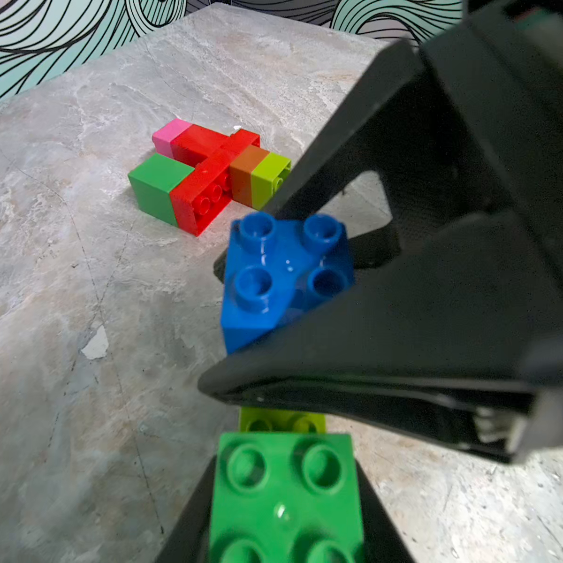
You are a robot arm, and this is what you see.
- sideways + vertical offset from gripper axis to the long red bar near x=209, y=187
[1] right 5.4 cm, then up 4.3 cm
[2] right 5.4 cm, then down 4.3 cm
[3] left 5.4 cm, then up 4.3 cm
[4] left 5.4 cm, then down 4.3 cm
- [3] left 5.4 cm, then up 4.3 cm
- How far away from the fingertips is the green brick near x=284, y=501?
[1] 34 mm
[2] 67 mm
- [1] 34 mm
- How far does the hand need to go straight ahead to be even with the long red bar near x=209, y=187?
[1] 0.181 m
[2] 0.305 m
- [1] 0.181 m
